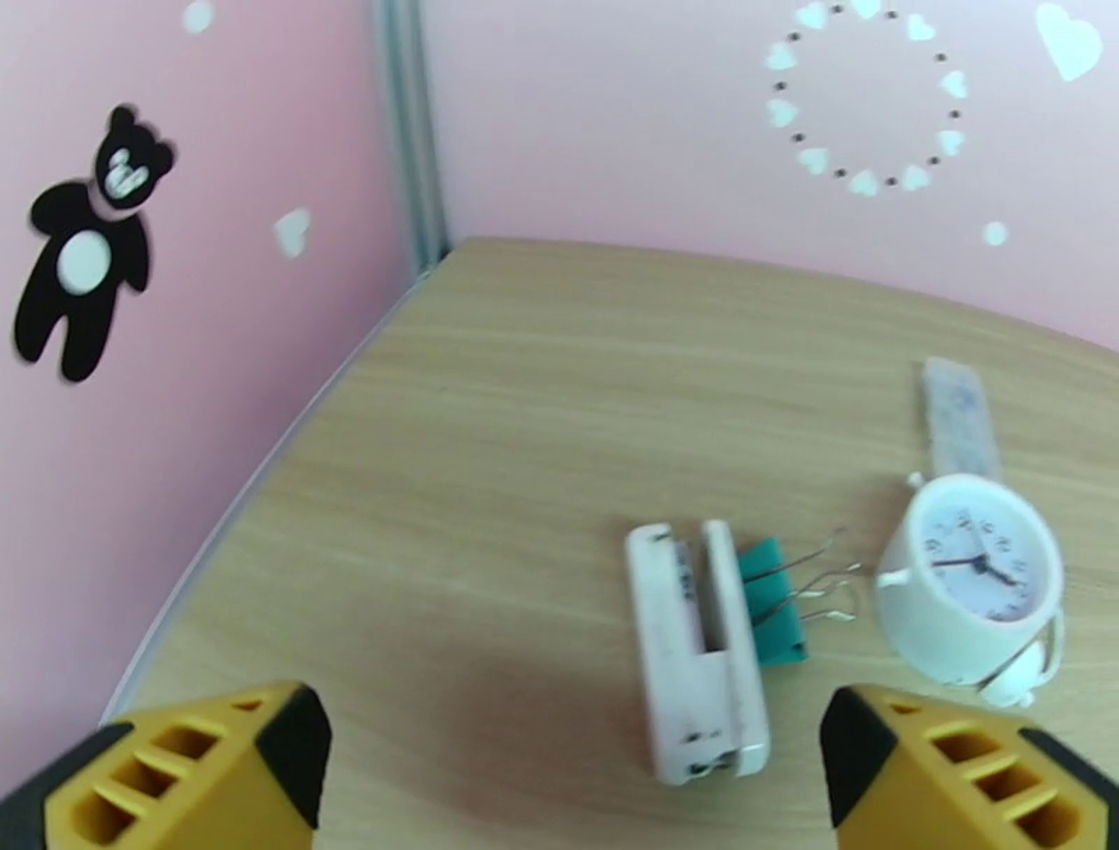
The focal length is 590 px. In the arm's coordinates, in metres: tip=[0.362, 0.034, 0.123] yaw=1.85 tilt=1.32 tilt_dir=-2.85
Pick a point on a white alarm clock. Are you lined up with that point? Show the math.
White alarm clock: at (970, 582)
Spot straight below the gripper: (595, 829)
Gap right in the image ≈ 0.156 m
Gap up in the image ≈ 0.069 m
Image right, in the arm's axes = (cos(yaw), sin(yaw)) = (cos(1.85), sin(1.85)) = (-0.276, 0.961)
Image up, in the arm's axes = (-sin(yaw), cos(yaw)) = (-0.961, -0.276)
Move = gap right × image right + gap up × image up = 0.156 × (-0.276, 0.961) + 0.069 × (-0.961, -0.276) = (-0.109, 0.131) m
New position = tip + move = (0.362, 0.034) + (-0.109, 0.131) = (0.253, 0.165) m
Length of the move = √((-0.109)² + 0.131²) = 0.170 m
Lined up (within 0.02 m)? 0.170 ≥ 0.02, so no
